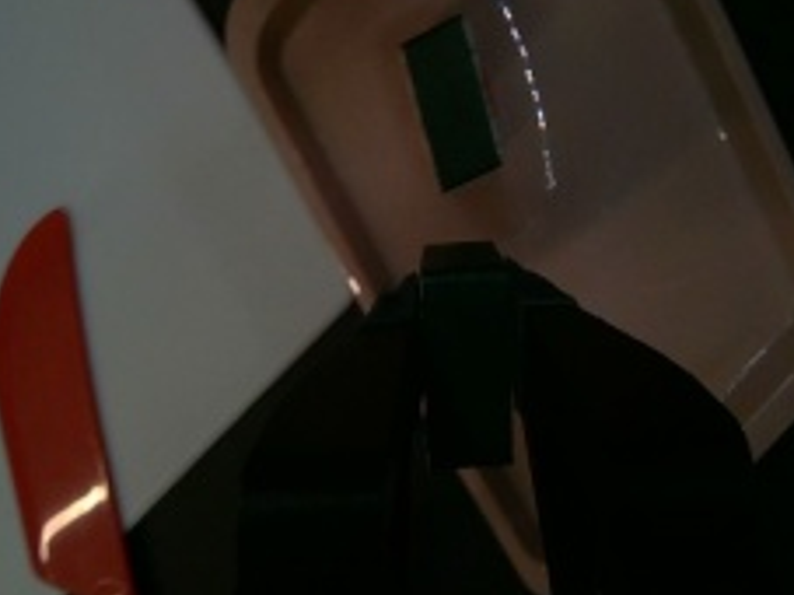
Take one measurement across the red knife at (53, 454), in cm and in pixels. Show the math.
Actual size ≈ 3.6 cm
Edges: (13, 462), (102, 446)
Apparent size = √((102 - 13)² + (462 - 446)²) = 90 px
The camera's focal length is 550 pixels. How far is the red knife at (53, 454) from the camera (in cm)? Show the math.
Distance from the camera = focal length · actual size / apparent size = 550 · 3.6 / 90 = 22.0 cm
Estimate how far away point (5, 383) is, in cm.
20.8
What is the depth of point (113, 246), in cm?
20.3
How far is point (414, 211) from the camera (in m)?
0.202
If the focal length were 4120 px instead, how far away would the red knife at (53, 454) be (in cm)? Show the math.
Distance from the camera = focal length · actual size / apparent size = 4120 · 3.6 / 90 = 164.8 cm
